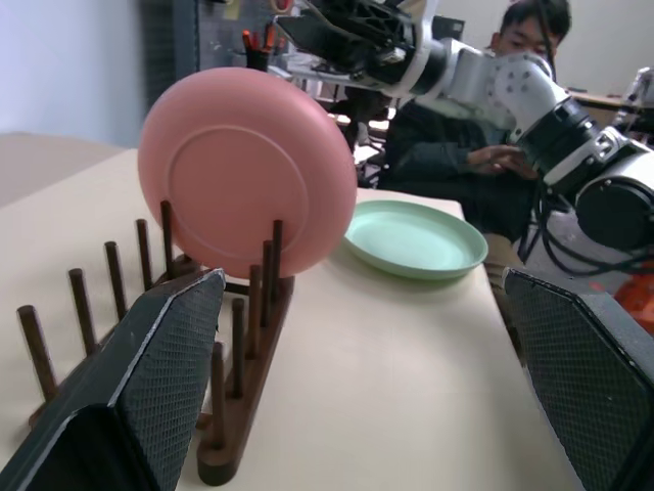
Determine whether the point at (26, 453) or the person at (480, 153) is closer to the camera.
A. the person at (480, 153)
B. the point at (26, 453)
B
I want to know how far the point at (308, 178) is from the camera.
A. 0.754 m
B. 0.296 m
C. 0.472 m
B
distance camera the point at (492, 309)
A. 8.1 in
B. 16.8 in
B
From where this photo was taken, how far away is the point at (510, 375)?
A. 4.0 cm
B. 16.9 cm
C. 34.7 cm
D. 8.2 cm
C
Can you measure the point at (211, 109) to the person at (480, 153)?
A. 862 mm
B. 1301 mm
A
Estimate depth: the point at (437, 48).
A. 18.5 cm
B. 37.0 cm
B
